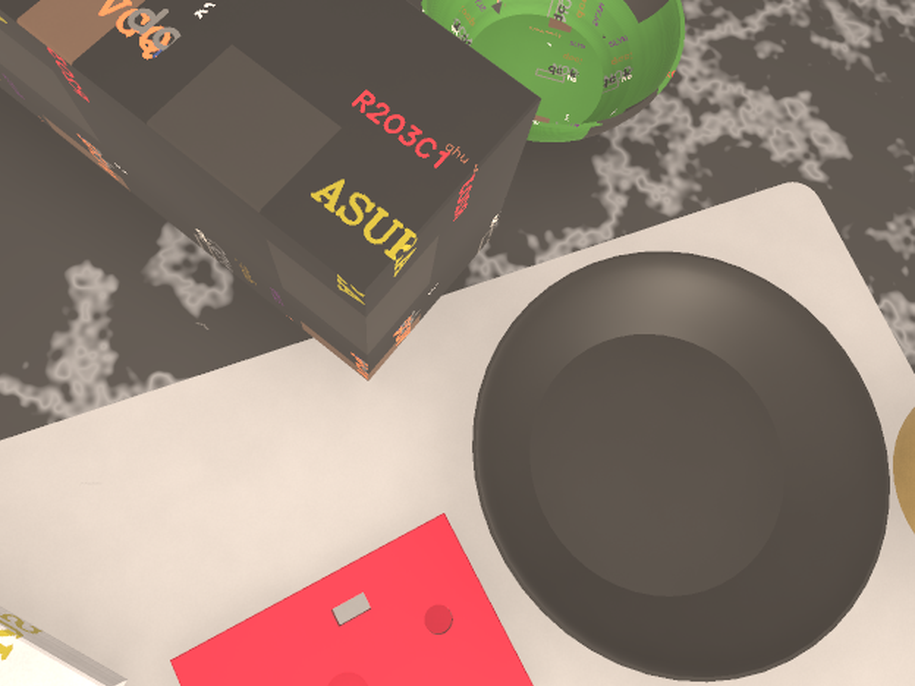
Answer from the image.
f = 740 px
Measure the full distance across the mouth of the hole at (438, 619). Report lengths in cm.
1.0cm

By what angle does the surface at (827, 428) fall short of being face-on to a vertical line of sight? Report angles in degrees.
43°

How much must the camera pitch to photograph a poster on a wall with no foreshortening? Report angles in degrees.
72°

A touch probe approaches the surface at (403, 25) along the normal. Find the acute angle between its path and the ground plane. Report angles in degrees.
90°

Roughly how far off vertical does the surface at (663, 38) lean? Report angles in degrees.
20°

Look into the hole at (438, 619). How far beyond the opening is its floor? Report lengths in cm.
0.5cm

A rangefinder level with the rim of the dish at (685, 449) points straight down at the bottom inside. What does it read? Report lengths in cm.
2.5cm

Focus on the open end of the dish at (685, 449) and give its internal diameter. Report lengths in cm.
14.5cm

